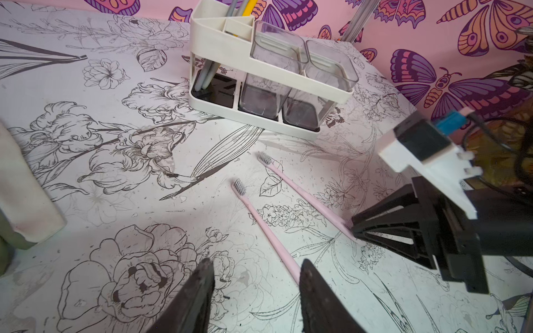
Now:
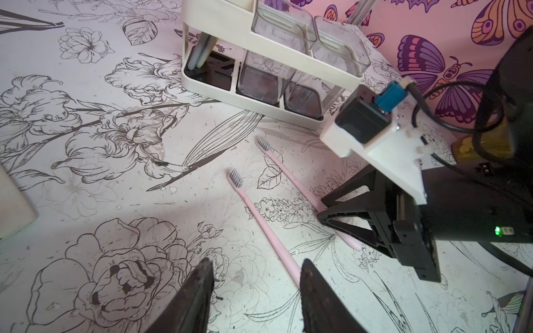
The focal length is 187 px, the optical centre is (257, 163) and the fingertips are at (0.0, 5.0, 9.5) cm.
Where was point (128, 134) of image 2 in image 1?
[142, 149]
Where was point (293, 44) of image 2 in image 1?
[288, 66]
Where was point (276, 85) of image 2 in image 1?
[275, 101]
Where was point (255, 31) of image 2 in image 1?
[253, 57]
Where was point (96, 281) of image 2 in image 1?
[116, 281]
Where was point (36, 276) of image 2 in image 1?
[65, 276]
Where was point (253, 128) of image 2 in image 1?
[254, 141]
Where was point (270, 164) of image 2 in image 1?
[271, 173]
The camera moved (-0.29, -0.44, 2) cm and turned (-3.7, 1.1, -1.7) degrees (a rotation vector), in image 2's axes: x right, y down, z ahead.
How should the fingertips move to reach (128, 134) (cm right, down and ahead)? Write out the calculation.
Same point in image 1: (142, 149)
Lens distortion: small
Corrected for the turn = (142, 149) rotated by (3.7, -1.1, 1.7) degrees = (137, 133)
Shift in x = 137 - 128 = 9 px, too small to triangulate
Depth by eye ~ 20.3 cm
Right of the camera ~ -14.1 cm
Down from the camera ~ -3.0 cm
From the fingertips = (right, down, depth) - fingertips = (-14.1, -3.0, 20.3) - (0.0, 5.0, 9.5) = (-14.1, -8.0, 10.8) cm
Would closing now pinch that exact spot? no
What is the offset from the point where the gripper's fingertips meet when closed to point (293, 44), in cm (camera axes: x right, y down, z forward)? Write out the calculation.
Same point in image 1: (288, 66)
Lens distortion: small
Corrected for the turn = (288, 66) rotated by (3.7, -1.1, 1.7) degrees = (289, 51)
Shift in y = 51 - 44 = 7 px, too small to triangulate
Depth by eye ~ 22.2 cm
Right of the camera ~ 4.2 cm
Down from the camera ~ -13.2 cm
From the fingertips = (right, down, depth) - fingertips = (4.2, -13.2, 22.2) - (0.0, 5.0, 9.5) = (4.2, -18.2, 12.7) cm
Would closing now pinch that exact spot? no
